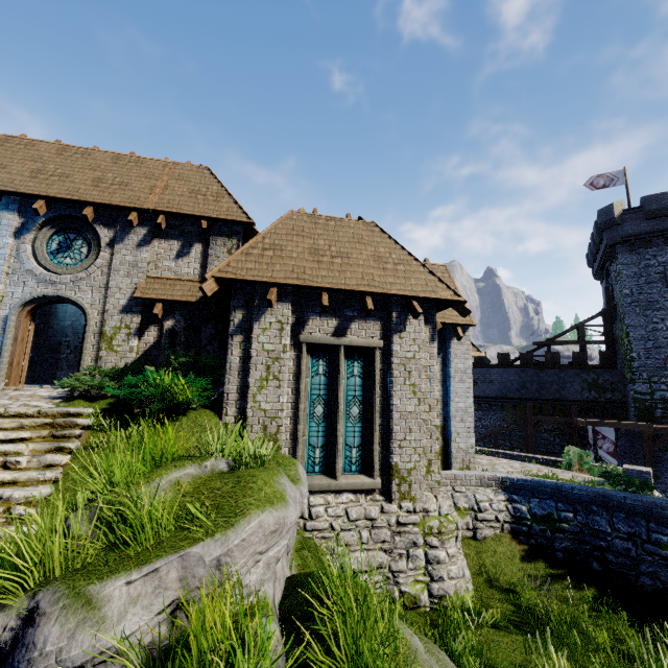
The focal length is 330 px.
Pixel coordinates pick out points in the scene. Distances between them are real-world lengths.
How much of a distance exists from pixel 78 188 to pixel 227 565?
42.1 ft

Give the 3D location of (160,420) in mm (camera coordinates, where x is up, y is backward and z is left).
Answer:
(-2035, -7895, 4108)

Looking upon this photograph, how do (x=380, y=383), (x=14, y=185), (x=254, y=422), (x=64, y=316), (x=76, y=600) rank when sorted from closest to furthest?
(x=76, y=600), (x=254, y=422), (x=380, y=383), (x=14, y=185), (x=64, y=316)

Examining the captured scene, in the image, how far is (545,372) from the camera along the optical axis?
29516 mm

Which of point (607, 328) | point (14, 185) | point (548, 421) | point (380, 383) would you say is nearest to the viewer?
point (380, 383)

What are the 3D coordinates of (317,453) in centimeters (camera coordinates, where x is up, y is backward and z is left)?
(-316, -884, 43)

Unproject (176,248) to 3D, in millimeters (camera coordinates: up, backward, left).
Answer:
(2955, -11602, 5456)

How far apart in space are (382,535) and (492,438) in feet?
87.9

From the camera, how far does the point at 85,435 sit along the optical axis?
7.21 m

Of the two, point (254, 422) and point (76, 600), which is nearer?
point (76, 600)

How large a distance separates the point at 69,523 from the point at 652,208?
36.4m

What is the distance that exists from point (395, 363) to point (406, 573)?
5193 millimetres

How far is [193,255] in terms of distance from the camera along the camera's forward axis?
11695mm

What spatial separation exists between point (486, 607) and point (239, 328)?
368 inches

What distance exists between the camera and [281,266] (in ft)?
29.8

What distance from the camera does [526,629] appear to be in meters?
7.55

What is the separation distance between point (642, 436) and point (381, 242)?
2593 centimetres

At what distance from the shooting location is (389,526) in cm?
848

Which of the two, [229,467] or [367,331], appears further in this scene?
[367,331]

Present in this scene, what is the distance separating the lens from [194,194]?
1221 centimetres

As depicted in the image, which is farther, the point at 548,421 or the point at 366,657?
the point at 548,421

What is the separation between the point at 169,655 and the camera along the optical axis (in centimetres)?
300

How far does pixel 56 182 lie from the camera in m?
11.0
